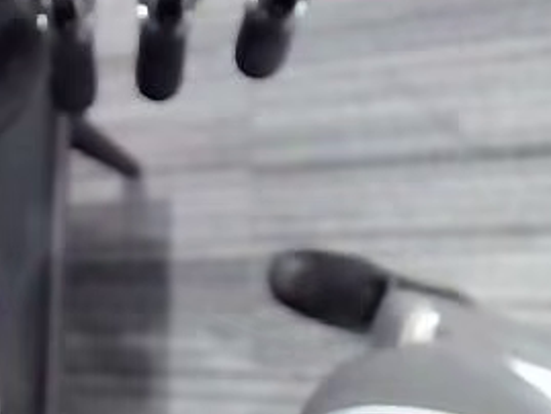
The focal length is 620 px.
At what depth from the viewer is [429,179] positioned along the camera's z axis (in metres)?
0.618

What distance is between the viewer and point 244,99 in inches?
26.36

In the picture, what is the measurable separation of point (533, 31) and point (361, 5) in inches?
6.34

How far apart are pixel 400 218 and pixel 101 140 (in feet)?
1.023

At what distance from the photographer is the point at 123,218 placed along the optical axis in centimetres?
69.1

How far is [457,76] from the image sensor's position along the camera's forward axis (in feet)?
2.043

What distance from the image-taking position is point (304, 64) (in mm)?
657

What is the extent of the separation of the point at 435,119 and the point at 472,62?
0.065m

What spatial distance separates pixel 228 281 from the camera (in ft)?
2.147

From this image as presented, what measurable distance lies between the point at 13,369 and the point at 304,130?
0.370m

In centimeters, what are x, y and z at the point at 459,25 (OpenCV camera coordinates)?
(17.7, -17.8, 62.7)

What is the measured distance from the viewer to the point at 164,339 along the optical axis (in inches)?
26.16

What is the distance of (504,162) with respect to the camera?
60.8 centimetres

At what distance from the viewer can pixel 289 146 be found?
65.4cm

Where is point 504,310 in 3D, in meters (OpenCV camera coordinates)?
(0.202, 0.091, 0.600)

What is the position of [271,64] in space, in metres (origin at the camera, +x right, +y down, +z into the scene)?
(-0.001, -0.042, 0.180)

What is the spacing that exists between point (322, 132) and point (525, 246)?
0.695 feet

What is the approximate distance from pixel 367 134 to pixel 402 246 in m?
0.115
